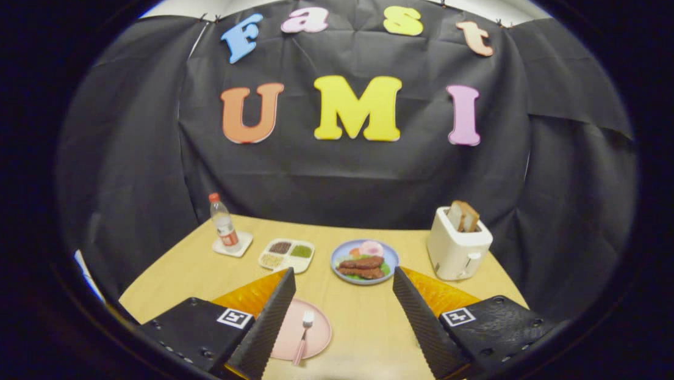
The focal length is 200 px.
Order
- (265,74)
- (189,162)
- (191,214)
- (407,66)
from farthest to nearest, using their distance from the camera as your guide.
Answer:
(191,214)
(189,162)
(265,74)
(407,66)

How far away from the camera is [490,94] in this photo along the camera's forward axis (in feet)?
1.850

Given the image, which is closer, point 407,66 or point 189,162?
point 407,66

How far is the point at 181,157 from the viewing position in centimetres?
80.1

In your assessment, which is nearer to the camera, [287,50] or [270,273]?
[270,273]

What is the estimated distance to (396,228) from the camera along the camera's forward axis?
2.804 ft

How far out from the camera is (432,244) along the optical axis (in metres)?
0.546

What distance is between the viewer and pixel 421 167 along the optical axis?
74.7 centimetres

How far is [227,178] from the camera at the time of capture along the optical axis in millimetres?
865

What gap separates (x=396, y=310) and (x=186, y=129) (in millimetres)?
1218

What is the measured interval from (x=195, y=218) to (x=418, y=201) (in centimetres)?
121.4

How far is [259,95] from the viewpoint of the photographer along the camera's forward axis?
2.378 feet

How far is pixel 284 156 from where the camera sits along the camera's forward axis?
805mm

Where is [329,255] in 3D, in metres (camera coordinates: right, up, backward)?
(-0.024, -0.236, -0.585)

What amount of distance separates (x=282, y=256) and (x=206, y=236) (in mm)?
353

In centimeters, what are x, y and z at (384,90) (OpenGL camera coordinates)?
(18.6, 45.2, -67.2)

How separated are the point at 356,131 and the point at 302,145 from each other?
22.9 centimetres

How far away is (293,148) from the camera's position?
78.9 centimetres

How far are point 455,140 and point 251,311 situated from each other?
0.860m

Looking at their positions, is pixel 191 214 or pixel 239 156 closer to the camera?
pixel 239 156

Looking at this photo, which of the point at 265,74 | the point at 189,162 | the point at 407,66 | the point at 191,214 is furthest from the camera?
the point at 191,214

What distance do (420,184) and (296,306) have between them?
68.7 cm

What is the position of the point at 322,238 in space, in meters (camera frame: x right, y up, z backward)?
(-0.051, -0.197, -0.677)
